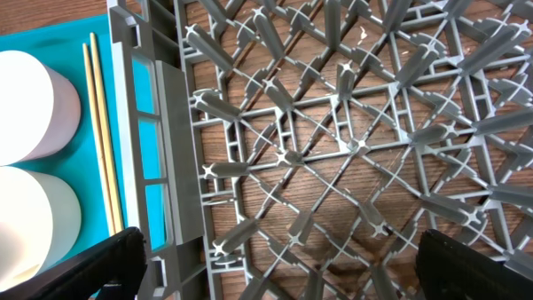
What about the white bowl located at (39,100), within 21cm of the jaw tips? no
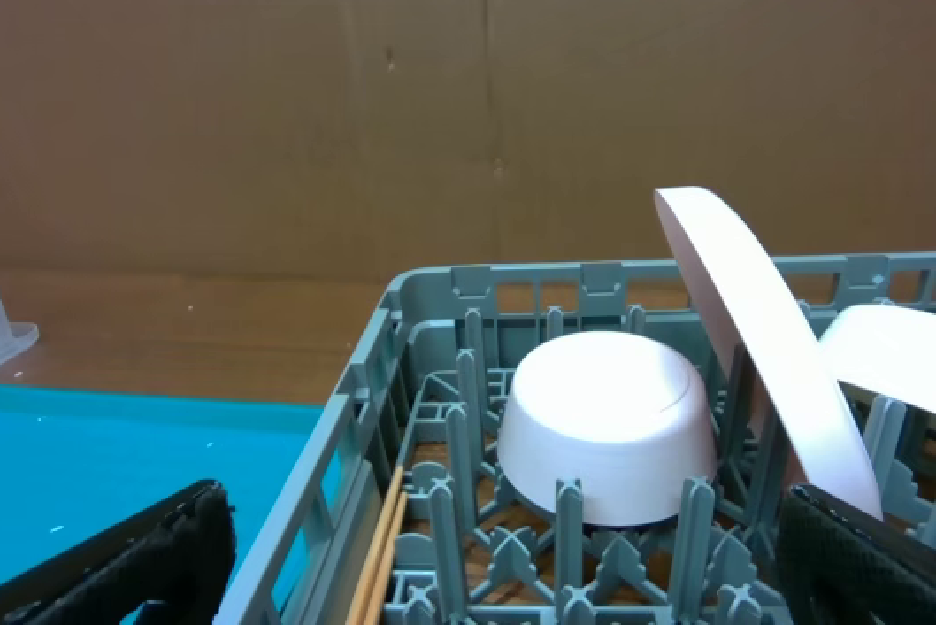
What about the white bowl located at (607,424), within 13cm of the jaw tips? no
